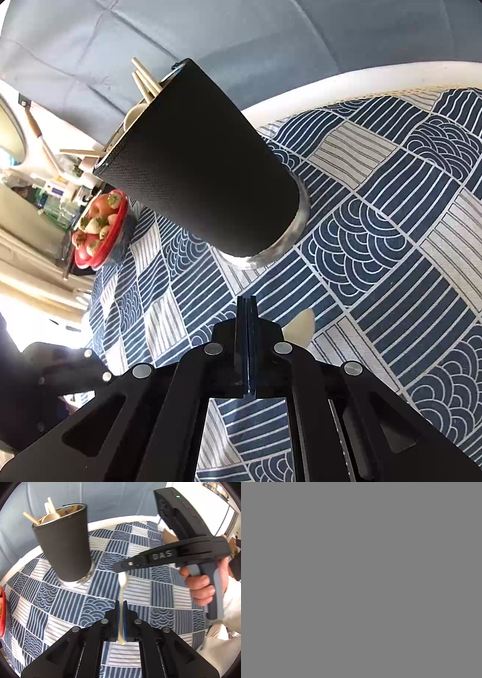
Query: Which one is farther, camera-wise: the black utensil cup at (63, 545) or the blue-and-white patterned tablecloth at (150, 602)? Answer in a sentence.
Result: Checking the black utensil cup at (63, 545) against the blue-and-white patterned tablecloth at (150, 602), the farther from the camera turns out to be the blue-and-white patterned tablecloth.
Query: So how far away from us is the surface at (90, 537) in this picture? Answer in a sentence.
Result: The range from the camera to the surface at (90, 537) is 31.3 centimeters.
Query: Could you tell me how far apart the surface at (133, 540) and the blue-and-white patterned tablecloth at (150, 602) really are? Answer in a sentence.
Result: The Euclidean distance from the surface at (133, 540) to the blue-and-white patterned tablecloth at (150, 602) measures 24.3 centimeters.
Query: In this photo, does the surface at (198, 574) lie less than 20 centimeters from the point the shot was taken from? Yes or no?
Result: yes
